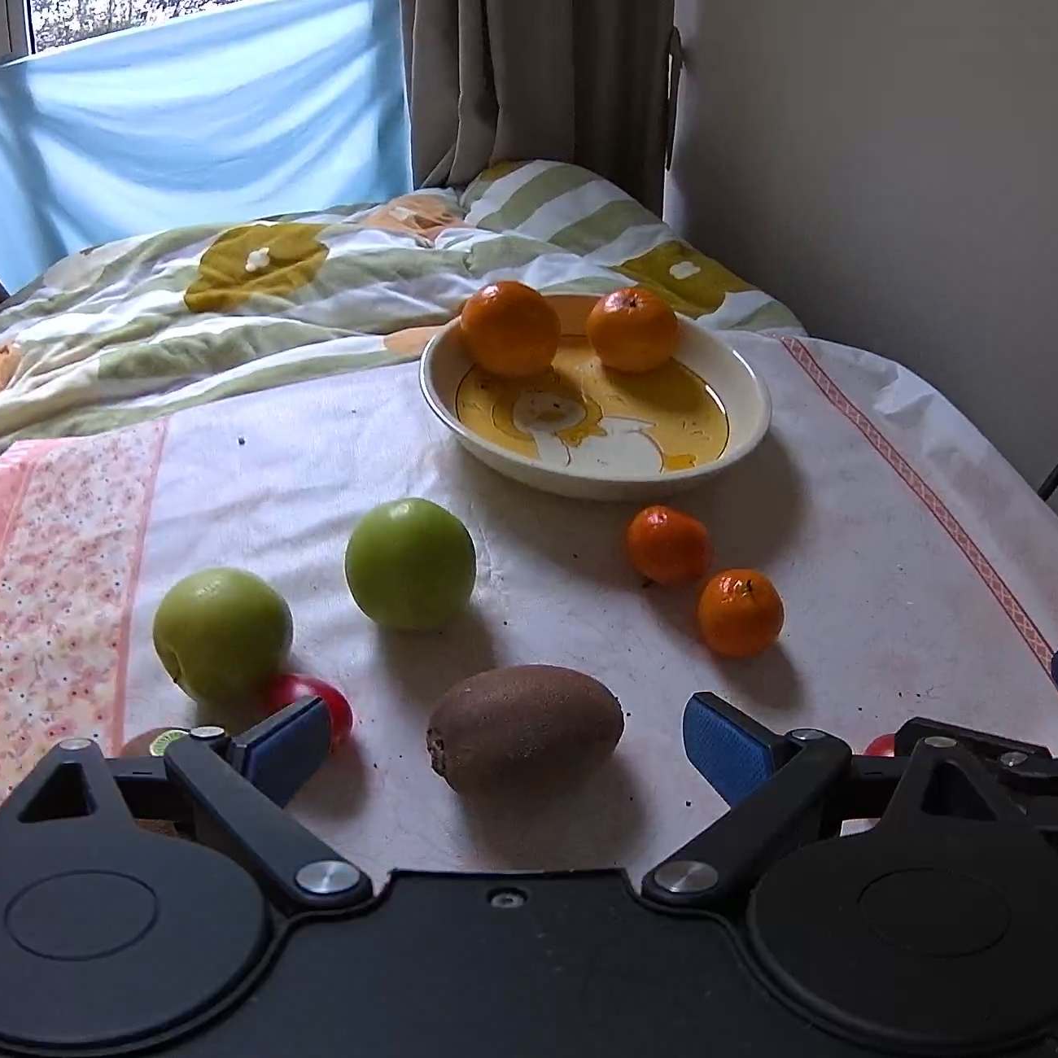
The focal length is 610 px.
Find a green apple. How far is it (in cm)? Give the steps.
Location: (410, 556)
Edges: (409, 498), (409, 630)
Size in the image = 630 - 498 = 132 px
Actual size ≈ 5.1 cm
Depth = focal length · actual size / size in the image = 610 · 5.1 / 132 = 23.6 cm
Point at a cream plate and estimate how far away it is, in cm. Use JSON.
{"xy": [582, 431], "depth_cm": 33.4}
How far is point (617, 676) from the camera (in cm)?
24.2
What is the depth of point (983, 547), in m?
0.293
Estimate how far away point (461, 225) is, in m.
1.045
